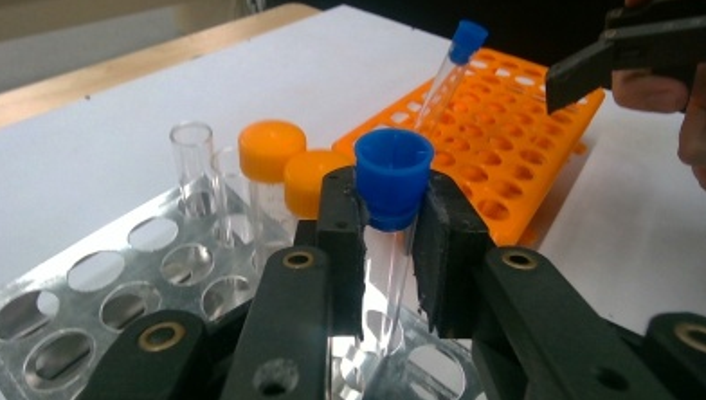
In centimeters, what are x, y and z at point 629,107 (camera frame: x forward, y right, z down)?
(21.4, 15.0, -5.0)

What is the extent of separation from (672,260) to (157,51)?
21.91 inches

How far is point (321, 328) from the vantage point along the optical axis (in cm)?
5.7

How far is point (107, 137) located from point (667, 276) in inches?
16.58

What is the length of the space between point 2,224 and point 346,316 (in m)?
0.27

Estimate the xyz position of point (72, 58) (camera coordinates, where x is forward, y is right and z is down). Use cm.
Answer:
(156.4, -116.4, -58.8)

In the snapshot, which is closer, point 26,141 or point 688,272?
point 688,272

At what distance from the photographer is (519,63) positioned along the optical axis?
0.37 metres

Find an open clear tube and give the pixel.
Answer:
[191,148]

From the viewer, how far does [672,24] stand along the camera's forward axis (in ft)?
0.62

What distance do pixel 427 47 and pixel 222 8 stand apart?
1536 millimetres

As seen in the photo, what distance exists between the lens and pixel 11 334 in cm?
12.6

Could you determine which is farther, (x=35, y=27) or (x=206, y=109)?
(x=35, y=27)

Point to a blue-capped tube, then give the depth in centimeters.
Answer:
[391,182], 8.3 centimeters

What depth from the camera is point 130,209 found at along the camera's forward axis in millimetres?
257

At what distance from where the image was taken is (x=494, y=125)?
0.936 feet

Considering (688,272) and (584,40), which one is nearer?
(688,272)

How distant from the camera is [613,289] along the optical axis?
0.25m

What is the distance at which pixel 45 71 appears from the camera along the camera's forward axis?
4.873 ft
